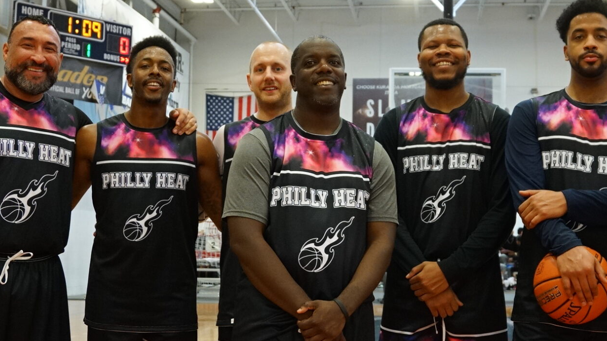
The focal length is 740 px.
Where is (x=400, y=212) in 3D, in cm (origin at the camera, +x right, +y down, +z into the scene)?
(35, 15, 260)

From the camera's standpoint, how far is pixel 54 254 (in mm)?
2660

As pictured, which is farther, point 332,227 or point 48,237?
point 48,237

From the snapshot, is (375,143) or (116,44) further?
(116,44)

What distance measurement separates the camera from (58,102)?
2.75 metres

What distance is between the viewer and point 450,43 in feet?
8.57

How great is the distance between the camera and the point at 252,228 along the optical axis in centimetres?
209

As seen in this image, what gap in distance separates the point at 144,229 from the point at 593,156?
1564mm

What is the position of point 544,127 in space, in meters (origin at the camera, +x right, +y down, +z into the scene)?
(0.82, -0.15, 2.41)

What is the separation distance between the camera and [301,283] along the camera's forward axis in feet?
6.88

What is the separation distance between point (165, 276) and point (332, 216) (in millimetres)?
810

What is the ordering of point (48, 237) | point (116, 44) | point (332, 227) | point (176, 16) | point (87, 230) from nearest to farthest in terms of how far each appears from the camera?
point (332, 227)
point (48, 237)
point (116, 44)
point (87, 230)
point (176, 16)

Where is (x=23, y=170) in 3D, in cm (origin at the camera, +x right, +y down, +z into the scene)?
(-90, 0, 255)

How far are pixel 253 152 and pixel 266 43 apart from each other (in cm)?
103

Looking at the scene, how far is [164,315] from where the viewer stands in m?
2.64

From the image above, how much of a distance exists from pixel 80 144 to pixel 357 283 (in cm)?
129

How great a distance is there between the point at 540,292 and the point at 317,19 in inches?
656

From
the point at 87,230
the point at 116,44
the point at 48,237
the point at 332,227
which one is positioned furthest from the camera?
the point at 87,230

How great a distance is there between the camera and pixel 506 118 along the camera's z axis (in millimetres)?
2660

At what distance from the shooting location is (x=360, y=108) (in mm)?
15841

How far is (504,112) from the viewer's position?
2.70m

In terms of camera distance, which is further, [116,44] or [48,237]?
[116,44]

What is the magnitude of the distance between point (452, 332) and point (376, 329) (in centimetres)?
455
